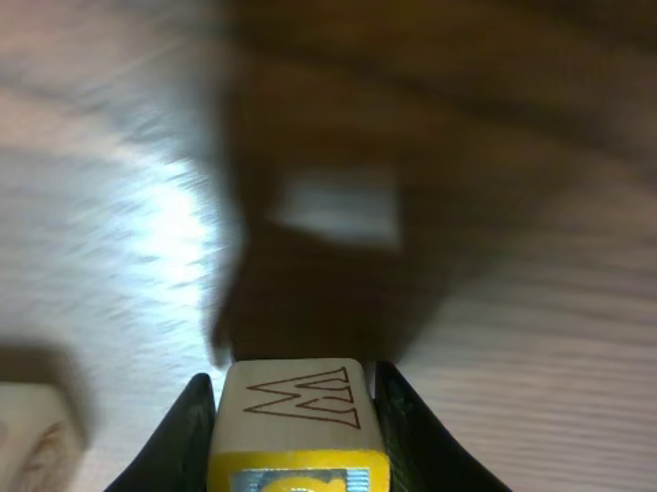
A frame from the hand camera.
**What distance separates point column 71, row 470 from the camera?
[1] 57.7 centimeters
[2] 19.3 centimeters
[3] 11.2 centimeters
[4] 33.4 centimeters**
3

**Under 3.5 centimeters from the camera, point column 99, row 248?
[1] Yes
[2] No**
2

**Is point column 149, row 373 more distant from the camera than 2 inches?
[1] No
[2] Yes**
2

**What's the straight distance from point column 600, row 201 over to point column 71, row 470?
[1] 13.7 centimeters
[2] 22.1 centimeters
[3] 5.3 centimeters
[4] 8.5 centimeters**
1

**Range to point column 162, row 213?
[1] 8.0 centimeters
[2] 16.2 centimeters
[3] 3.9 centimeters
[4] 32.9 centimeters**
1

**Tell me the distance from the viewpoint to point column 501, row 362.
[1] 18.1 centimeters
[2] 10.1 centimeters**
2

